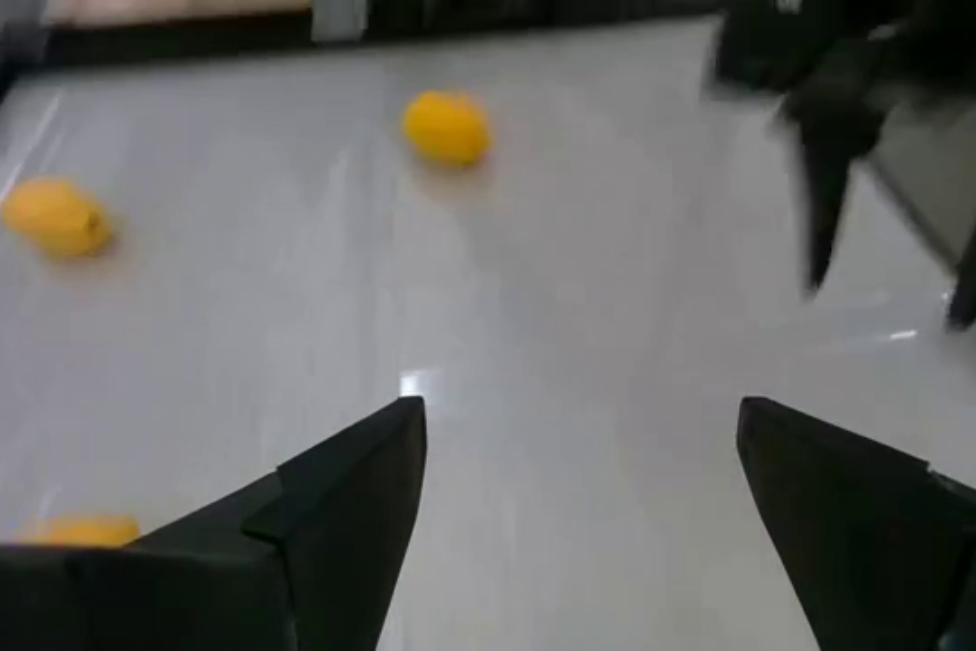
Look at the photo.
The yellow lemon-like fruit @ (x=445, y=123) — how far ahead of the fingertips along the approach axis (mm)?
about 371mm

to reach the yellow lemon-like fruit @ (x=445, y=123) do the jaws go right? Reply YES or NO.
NO

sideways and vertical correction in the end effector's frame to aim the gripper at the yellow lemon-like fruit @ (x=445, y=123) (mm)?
77mm to the left, then 52mm up

